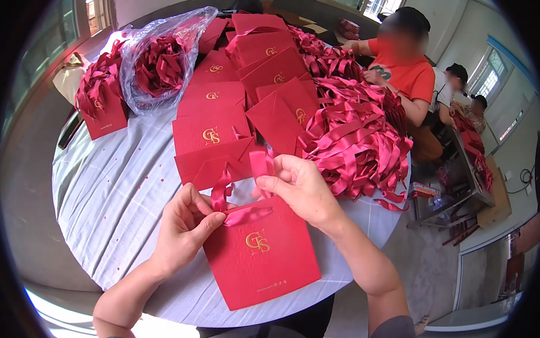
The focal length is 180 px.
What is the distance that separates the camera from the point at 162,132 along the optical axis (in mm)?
345

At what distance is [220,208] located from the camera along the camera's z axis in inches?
8.53

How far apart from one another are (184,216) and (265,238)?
107mm

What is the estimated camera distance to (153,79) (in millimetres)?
363

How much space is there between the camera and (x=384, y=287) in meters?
0.20

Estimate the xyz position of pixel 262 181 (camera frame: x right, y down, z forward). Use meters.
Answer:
(-0.010, 0.016, 0.231)

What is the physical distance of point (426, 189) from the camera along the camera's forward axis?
1.16 m

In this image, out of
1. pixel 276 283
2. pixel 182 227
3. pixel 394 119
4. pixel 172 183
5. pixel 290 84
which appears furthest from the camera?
pixel 394 119

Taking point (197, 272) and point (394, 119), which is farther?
point (394, 119)

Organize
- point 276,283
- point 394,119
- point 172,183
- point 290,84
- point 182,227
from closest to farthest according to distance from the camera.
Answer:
point 182,227, point 276,283, point 172,183, point 290,84, point 394,119

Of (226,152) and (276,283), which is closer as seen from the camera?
(276,283)

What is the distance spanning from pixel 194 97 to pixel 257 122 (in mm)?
164

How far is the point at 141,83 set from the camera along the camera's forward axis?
1.076 ft

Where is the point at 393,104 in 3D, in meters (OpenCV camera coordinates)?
(0.347, -0.186, 0.396)

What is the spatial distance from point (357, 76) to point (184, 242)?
22.78 inches

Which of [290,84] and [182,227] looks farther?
[290,84]

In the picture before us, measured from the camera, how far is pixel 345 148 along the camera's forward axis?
28.8 centimetres

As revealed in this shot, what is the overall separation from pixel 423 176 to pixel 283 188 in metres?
2.09

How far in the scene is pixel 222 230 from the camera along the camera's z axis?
215 millimetres

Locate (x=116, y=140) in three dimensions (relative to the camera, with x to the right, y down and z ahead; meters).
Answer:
(-0.377, -0.072, 0.317)

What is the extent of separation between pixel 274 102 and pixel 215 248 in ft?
0.83

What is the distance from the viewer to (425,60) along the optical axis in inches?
18.01

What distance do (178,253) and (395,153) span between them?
0.36 metres
